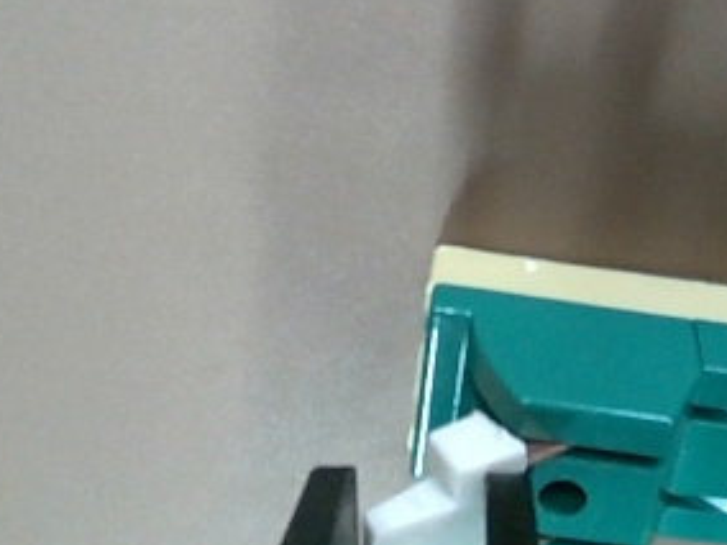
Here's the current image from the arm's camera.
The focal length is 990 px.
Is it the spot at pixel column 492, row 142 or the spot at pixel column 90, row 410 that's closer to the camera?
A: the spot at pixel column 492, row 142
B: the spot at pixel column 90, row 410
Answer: A
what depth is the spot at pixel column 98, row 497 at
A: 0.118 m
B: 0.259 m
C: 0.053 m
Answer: B
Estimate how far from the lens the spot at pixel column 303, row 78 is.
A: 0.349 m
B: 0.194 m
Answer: B
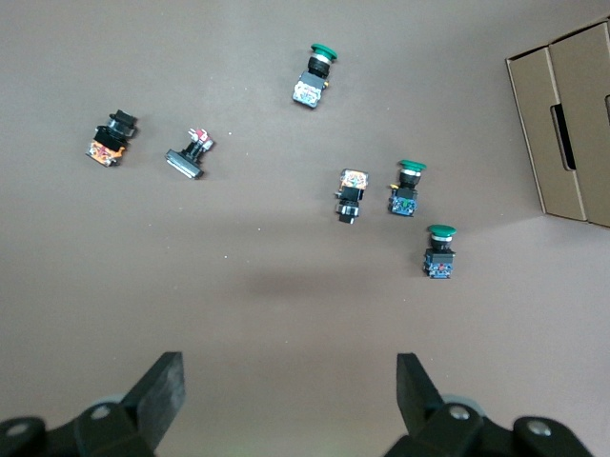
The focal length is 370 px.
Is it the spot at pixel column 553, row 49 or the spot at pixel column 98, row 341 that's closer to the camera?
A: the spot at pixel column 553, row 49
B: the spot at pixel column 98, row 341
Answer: A
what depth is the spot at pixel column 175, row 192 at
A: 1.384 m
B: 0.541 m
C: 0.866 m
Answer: B
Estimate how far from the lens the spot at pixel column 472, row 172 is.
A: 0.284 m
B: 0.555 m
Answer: B
